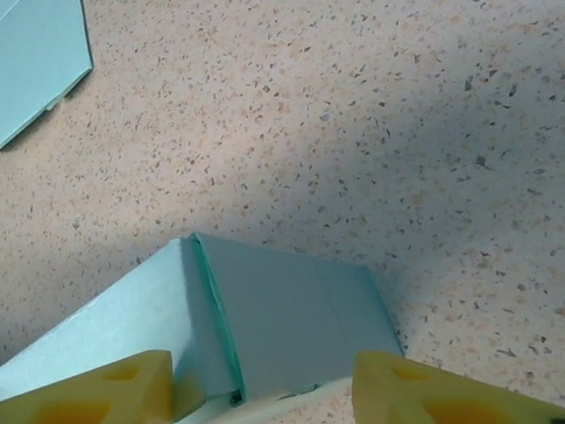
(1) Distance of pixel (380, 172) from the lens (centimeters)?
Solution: Around 19.4cm.
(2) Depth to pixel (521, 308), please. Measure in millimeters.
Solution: Around 159mm.
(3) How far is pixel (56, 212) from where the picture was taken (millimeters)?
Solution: Around 321mm.
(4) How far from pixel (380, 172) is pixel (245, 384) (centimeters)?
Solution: Around 12.1cm.
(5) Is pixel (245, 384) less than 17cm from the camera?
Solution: Yep.
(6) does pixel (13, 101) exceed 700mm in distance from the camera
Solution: Nope.
